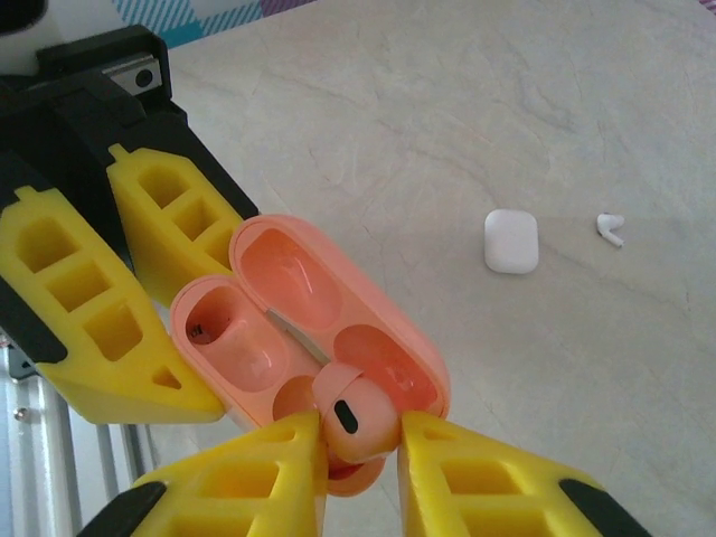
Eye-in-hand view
A hand sweeping in sideways from the right side of the frame would come level with which one first, the white earbud at (x=610, y=228) or the salmon-pink earbud at (x=357, y=411)?
the white earbud

To push the salmon-pink earbud at (x=357, y=411) away from the white earbud at (x=610, y=228), which side of the salmon-pink earbud at (x=357, y=411) does my hand go on, left or right, from the camera's view?
right

To centre the closed white case at (x=510, y=239) in the photo, should the camera be panned left or right?
right

